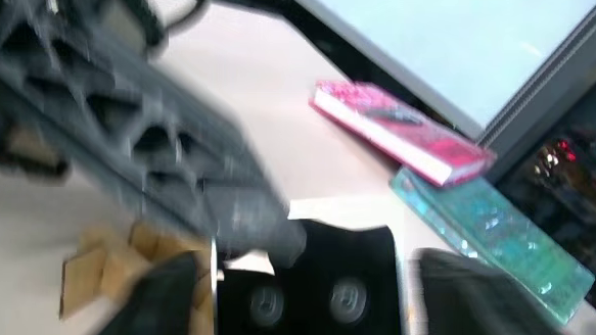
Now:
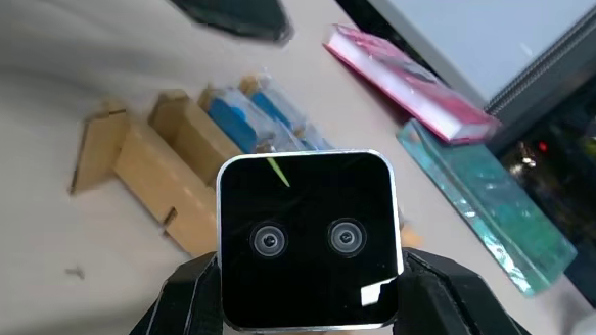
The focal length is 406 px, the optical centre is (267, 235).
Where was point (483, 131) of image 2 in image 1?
[477, 168]
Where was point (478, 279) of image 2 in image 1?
on the gripper
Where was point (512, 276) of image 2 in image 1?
hidden
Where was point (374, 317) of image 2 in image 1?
on the gripper
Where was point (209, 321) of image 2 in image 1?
on the gripper
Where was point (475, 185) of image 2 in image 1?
[475, 226]
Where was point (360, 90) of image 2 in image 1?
[349, 143]
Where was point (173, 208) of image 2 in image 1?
hidden
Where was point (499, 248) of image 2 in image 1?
hidden
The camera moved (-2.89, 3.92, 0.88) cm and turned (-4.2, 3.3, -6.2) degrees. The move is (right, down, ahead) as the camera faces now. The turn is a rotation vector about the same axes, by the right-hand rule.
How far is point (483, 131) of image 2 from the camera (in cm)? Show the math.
Match in image 1: (477, 168)
Lens distortion: small
Corrected for the turn = (477, 168) rotated by (4.2, -3.3, 6.2) degrees = (458, 161)
Disparity in y = 161 - 131 = 30 px
Pixels from centre = 161 - 235 = -74 px
Depth = (focal length * move down - pixels from centre * move ahead) / disparity = (406 * 3.92 - (-74) * 0.88) / 30 = (1591.52 - (-65.12)) / 30 = 1656.64 / 30 = 55.2 cm
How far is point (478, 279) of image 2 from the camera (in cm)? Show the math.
Match in image 1: it moves with the camera, so can't triangulate
Estimated depth ≈ 7.7 cm
